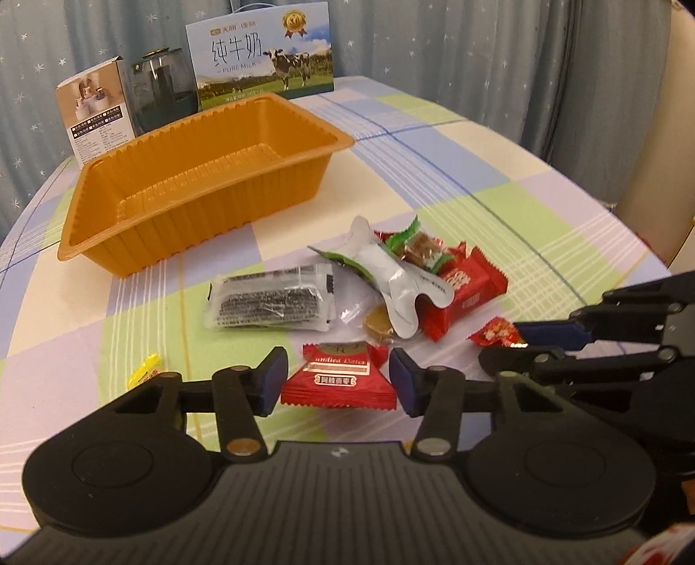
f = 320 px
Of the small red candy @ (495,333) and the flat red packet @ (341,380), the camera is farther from the small red candy.
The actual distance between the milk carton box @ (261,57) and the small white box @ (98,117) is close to 12.9 inches.
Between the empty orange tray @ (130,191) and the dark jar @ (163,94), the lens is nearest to the empty orange tray.
